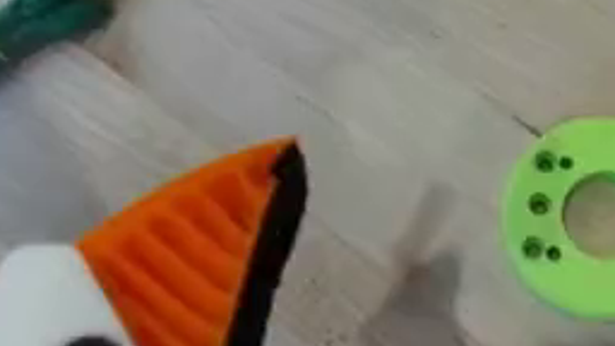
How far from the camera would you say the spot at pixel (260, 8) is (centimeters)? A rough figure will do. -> 44 cm.
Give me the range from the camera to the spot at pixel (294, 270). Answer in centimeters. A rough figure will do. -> 40 cm.
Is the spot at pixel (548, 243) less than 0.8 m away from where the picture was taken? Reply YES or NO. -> YES.
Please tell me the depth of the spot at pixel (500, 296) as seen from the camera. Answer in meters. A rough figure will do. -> 0.38 m.
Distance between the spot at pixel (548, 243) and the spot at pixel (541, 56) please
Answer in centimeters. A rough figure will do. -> 9 cm.
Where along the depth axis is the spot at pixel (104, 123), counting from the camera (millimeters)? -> 439 mm.
